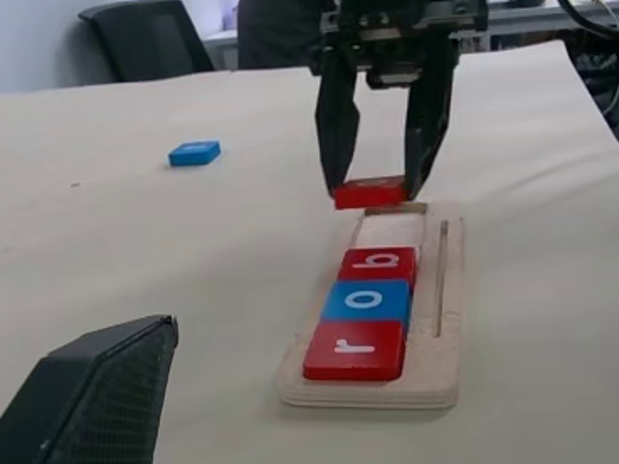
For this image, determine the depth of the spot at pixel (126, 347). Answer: That's 8.2 cm.
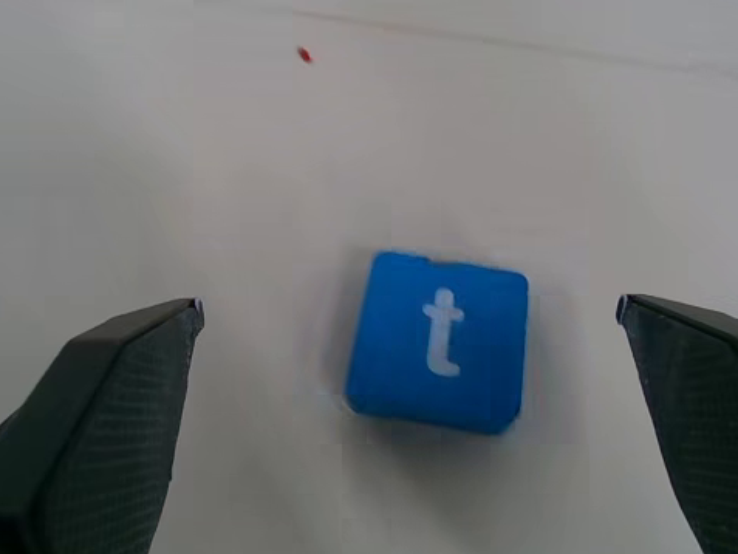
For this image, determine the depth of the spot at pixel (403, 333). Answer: That's 11.5 cm.
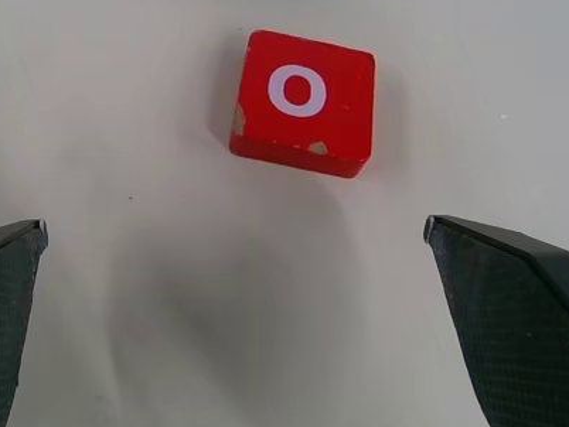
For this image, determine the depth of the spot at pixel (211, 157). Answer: That's 12.4 cm.
